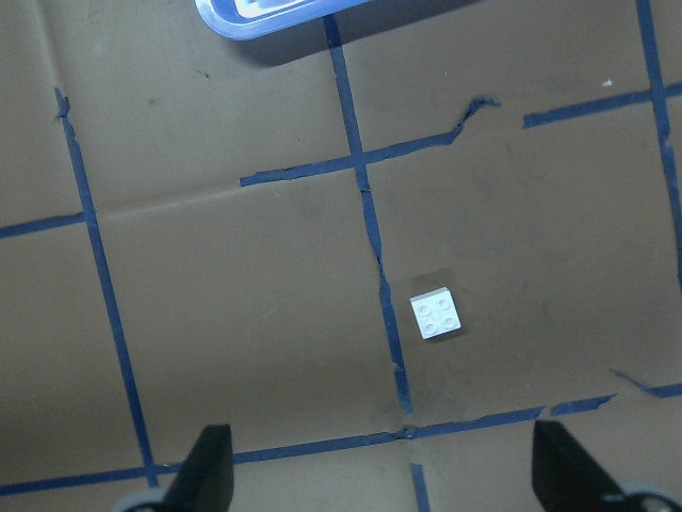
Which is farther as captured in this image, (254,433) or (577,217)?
(254,433)

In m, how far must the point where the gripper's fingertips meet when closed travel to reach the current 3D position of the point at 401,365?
0.264

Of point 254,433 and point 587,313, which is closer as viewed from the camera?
point 587,313

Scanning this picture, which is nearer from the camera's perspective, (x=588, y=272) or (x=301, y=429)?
(x=588, y=272)

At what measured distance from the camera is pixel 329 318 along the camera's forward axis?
0.421m

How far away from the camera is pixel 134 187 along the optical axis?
1.395 feet

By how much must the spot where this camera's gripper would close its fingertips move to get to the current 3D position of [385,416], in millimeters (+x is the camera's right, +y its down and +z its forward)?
(22, 81, 265)

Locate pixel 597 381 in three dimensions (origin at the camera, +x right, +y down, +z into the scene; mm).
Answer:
(206, 106, 406)

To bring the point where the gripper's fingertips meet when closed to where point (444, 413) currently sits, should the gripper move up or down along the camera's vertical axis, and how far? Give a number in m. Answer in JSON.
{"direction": "down", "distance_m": 0.077}

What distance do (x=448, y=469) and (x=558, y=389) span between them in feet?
0.381

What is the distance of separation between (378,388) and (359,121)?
226 mm

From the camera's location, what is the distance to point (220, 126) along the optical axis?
414 millimetres

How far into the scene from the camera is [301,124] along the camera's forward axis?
0.408 metres

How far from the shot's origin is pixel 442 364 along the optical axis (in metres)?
0.416

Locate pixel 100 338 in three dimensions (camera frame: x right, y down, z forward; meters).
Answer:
(-0.221, 0.077, 0.441)

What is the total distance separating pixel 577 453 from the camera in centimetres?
12.4

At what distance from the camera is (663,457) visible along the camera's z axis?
1.334 feet

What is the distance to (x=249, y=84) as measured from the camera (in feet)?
1.340

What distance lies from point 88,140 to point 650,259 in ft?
1.570

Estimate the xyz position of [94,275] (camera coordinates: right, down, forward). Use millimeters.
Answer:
(-224, 20, 436)

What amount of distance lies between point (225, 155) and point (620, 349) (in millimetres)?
364

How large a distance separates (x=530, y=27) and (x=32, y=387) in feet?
1.744

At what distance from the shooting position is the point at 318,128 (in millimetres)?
407

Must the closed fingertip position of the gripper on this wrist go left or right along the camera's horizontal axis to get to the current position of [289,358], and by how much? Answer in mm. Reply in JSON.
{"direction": "left", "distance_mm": 61}

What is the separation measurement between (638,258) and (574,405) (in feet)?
0.431
